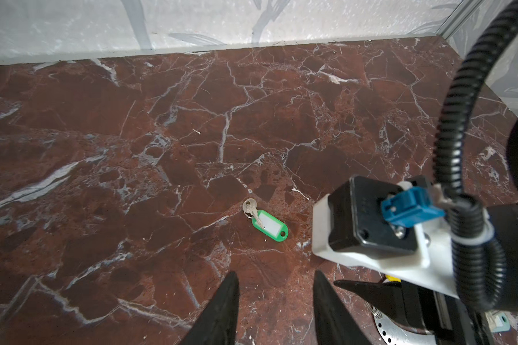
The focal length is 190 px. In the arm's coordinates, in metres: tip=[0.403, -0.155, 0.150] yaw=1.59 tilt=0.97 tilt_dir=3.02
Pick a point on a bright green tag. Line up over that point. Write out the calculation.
Bright green tag: at (275, 230)
Spot straight below the gripper: (248, 283)
Offset right in the image: about 0.028 m
Offset up in the image: about 0.053 m
Image right, in the arm's axes = (cos(yaw), sin(yaw)) = (cos(1.59), sin(1.59)) = (-0.019, 1.000)
Image up, in the arm's axes = (-sin(yaw), cos(yaw)) = (-1.000, -0.019)
Move = offset right * image right + offset up * image up = 0.028 * (-0.019, 1.000) + 0.053 * (-1.000, -0.019) = (-0.054, 0.027) m
New position = tip + move = (0.403, -0.155) + (-0.054, 0.027) = (0.349, -0.128) m
Distance to move = sqrt((-0.054)^2 + 0.027^2) = 0.060 m
Lined up already (within 0.02 m)? 0.060 >= 0.02, so no
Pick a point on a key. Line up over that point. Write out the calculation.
Key: at (250, 204)
Spot straight below the gripper: (248, 283)
Offset right in the image: about -0.003 m
Offset up in the image: about 0.083 m
Image right, in the arm's axes = (cos(yaw), sin(yaw)) = (cos(1.59), sin(1.59)) = (-0.019, 1.000)
Image up, in the arm's axes = (-sin(yaw), cos(yaw)) = (-1.000, -0.019)
Move = offset right * image right + offset up * image up = -0.003 * (-0.019, 1.000) + 0.083 * (-1.000, -0.019) = (-0.083, -0.005) m
New position = tip + move = (0.403, -0.155) + (-0.083, -0.005) = (0.320, -0.160) m
Distance to move = sqrt((-0.083)^2 + (-0.005)^2) = 0.083 m
Lined up already (within 0.02 m)? 0.083 >= 0.02, so no
